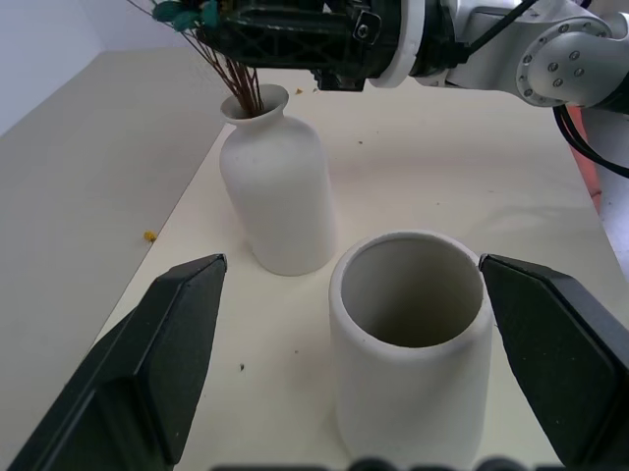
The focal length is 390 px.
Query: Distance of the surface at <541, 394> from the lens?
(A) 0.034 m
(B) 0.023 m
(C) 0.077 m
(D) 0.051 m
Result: C
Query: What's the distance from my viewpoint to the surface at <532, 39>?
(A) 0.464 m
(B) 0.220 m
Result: B
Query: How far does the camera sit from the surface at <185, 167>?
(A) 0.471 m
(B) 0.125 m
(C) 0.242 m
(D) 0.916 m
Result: A
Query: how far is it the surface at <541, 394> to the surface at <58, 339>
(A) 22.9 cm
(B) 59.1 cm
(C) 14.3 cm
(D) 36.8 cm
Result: D
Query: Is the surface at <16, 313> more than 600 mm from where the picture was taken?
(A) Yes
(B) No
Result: B
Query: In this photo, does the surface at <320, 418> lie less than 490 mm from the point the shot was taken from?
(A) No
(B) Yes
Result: B
